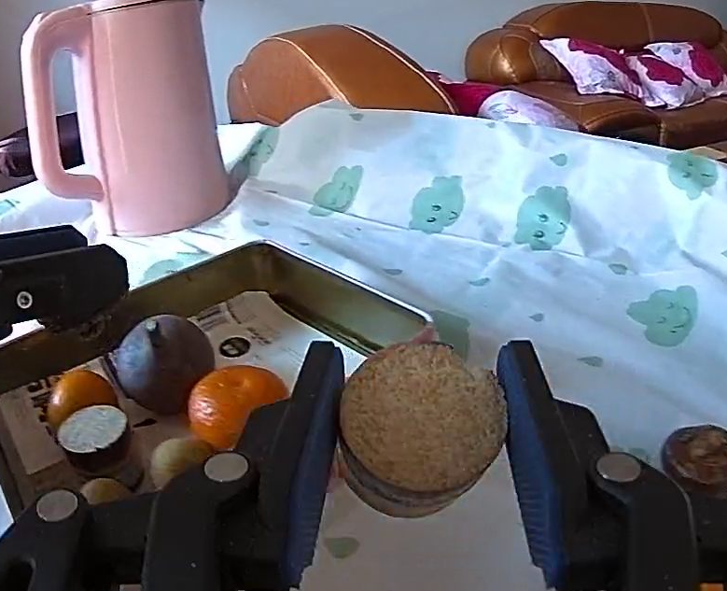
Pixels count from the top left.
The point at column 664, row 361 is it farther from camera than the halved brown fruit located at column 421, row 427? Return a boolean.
true
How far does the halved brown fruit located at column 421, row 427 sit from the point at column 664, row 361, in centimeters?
23.0cm
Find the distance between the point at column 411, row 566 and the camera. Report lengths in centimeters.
19.8cm
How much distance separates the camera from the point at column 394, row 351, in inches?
4.6in
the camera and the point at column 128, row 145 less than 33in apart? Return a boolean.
true
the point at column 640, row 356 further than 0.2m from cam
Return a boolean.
true
